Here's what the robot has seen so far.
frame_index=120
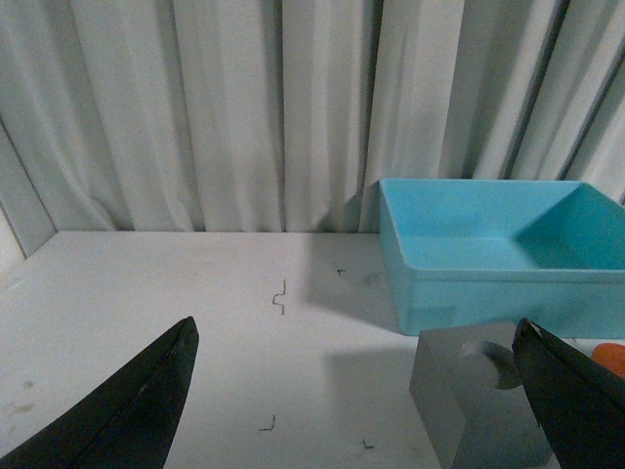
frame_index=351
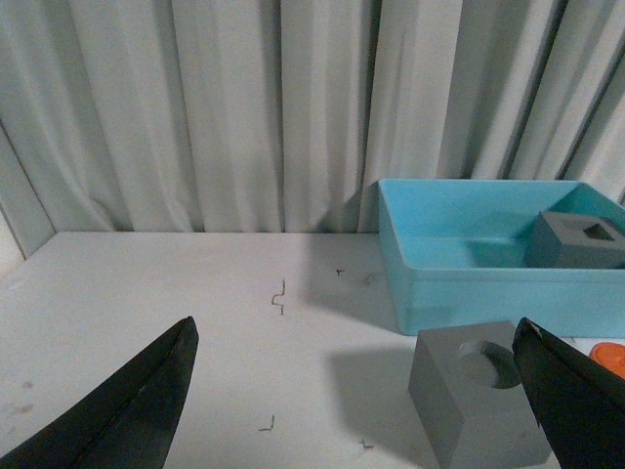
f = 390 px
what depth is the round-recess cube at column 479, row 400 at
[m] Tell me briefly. 0.288 meters or so.
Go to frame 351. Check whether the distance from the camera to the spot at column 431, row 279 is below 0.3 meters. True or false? false
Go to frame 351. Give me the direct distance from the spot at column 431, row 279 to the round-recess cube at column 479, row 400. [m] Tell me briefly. About 0.139 meters apart.
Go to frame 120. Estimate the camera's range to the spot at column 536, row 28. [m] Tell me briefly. It's 0.482 meters away.
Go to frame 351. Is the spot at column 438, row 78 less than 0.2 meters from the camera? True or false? false
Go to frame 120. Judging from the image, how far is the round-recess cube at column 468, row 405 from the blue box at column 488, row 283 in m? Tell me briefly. 0.157 meters
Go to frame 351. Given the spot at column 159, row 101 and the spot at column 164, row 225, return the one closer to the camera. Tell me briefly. I'd say the spot at column 159, row 101.
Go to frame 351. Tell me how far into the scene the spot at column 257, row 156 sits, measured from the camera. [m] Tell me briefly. Roughly 0.574 meters from the viewpoint.
